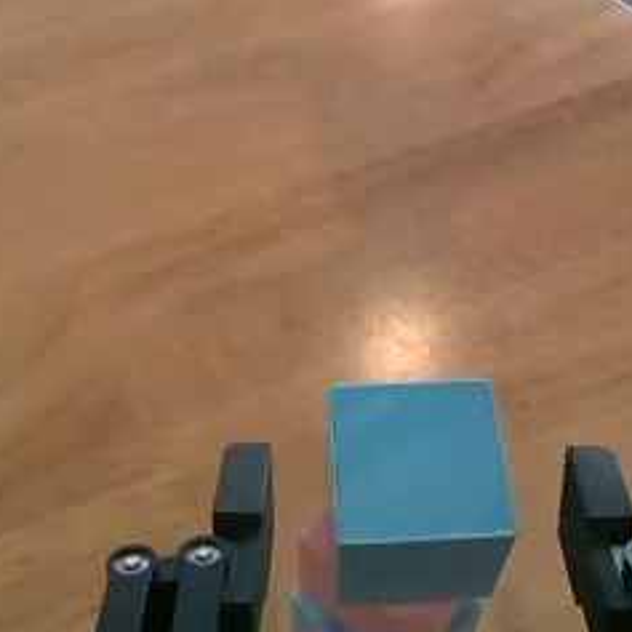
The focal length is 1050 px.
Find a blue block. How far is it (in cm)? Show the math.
Position in the image: (428, 521)
Edges: (417, 383), (429, 599)
Size in the image = sqrt((429 - 417)^2 + (599 - 383)^2) = 216 px
Real size: about 3.7 cm
Distance from the camera = focal length * real size / size in the image = 1050 * 3.7 / 216 = 18.0 cm
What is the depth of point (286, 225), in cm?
32.8
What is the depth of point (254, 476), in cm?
17.1
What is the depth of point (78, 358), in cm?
29.7
